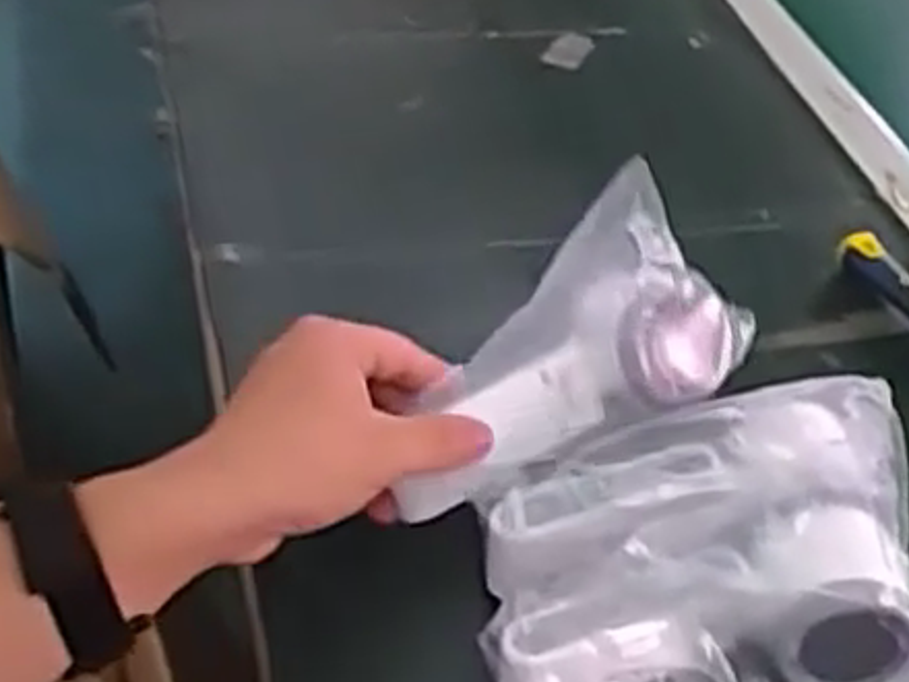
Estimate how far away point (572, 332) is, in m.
0.584
